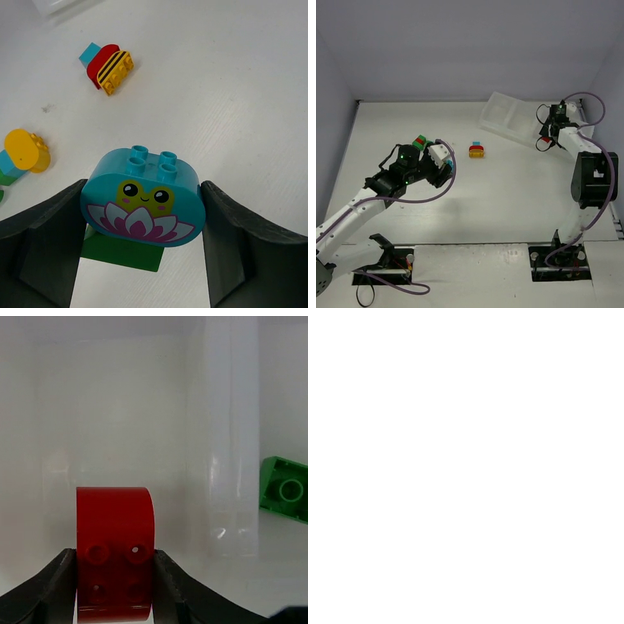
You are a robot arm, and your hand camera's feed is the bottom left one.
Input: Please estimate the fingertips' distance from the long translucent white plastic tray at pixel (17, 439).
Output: 9.3 cm in a straight line.
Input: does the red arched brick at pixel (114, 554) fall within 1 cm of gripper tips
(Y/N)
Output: N.
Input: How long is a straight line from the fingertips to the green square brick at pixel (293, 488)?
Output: Distance is 12.2 cm.
